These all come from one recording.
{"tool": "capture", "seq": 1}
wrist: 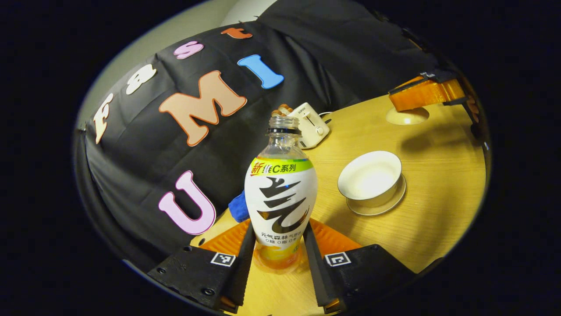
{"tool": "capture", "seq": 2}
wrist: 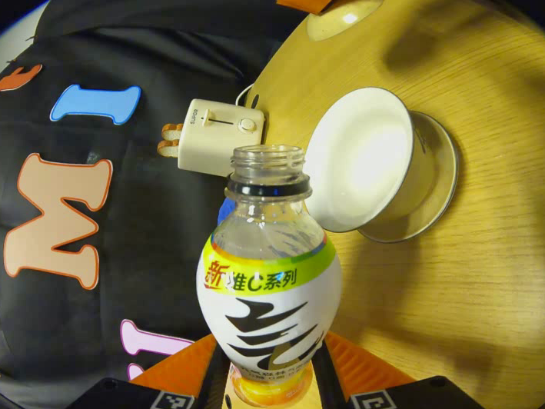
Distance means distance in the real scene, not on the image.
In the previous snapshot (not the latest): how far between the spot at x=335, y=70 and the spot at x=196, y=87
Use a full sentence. The spot at x=196, y=87 lies at a distance from the spot at x=335, y=70 of about 738 mm.
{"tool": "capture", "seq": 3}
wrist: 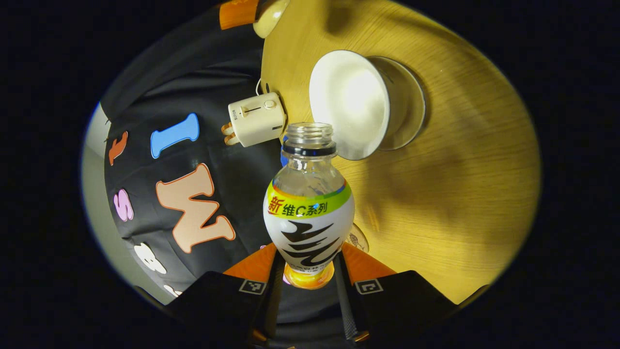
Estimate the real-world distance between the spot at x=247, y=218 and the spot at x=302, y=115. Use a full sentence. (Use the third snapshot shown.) The distance from the spot at x=247, y=218 to the spot at x=302, y=115 is 477 mm.
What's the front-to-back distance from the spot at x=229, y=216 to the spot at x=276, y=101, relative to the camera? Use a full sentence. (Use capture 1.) The distance from the camera to the spot at x=276, y=101 exceeds that to the spot at x=229, y=216 by 185 mm.
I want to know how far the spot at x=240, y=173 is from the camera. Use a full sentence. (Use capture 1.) The distance from the camera to the spot at x=240, y=173 is 629 mm.
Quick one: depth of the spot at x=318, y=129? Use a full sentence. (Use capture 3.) The camera sees the spot at x=318, y=129 at a depth of 78 mm.
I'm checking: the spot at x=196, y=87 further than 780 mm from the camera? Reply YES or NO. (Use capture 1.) NO.
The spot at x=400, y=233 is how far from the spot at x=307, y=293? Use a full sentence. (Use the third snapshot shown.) The real-world distance between the spot at x=307, y=293 and the spot at x=400, y=233 is approximately 730 mm.
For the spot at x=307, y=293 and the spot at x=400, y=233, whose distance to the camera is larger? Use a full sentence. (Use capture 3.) Of the spot at x=307, y=293 and the spot at x=400, y=233, the more remote from the camera is the spot at x=307, y=293.
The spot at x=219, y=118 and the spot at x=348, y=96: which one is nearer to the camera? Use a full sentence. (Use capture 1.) Between the spot at x=219, y=118 and the spot at x=348, y=96, the one closer to the camera is the spot at x=219, y=118.
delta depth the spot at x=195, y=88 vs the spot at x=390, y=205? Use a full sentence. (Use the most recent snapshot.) Relative to the spot at x=390, y=205, the spot at x=195, y=88 is further back by 295 mm.
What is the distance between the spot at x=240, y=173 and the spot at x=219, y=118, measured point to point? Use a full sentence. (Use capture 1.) The straight-line distance between the spot at x=240, y=173 and the spot at x=219, y=118 is 303 mm.
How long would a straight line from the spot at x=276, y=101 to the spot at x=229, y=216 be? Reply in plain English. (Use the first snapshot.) Straight-line distance, the spot at x=276, y=101 to the spot at x=229, y=216: 650 mm.
